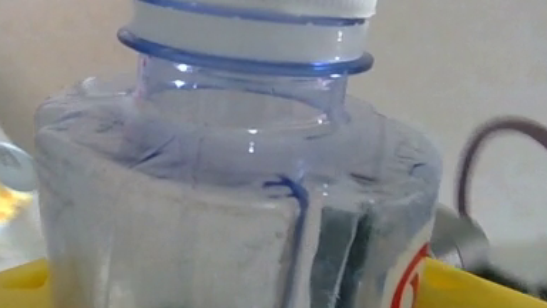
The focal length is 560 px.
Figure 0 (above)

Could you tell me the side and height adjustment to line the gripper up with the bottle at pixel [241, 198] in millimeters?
right by 1 millimeter; up by 35 millimeters

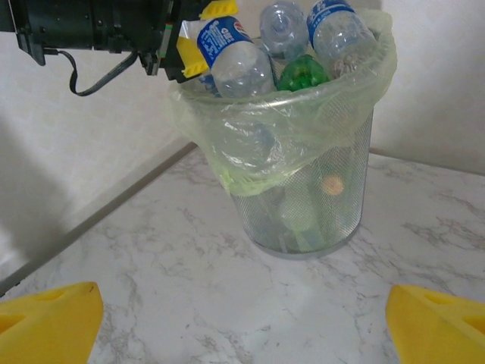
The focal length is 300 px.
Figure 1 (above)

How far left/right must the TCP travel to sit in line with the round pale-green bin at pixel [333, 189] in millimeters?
right by 114 millimeters

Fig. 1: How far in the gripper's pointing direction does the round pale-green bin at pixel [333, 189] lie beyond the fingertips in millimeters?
approximately 278 millimeters

